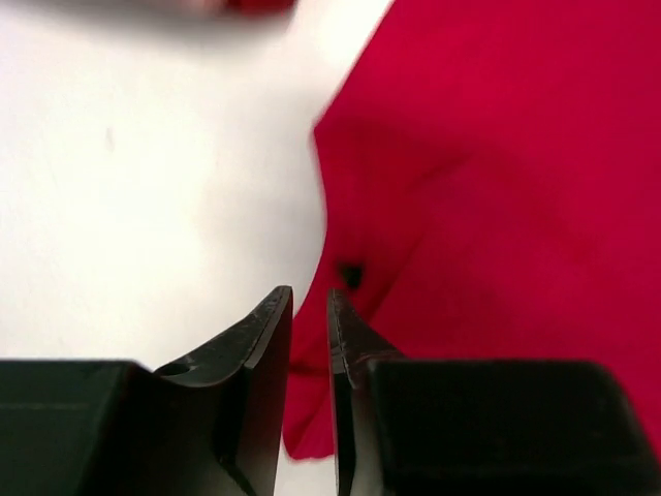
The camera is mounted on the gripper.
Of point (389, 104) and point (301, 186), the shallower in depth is point (389, 104).
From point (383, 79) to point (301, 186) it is 6.7 centimetres.
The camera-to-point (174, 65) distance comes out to 21.5 centimetres.
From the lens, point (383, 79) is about 18.3 centimetres away.
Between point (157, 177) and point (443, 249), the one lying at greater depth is point (157, 177).
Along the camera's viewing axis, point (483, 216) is 19.3 centimetres out.
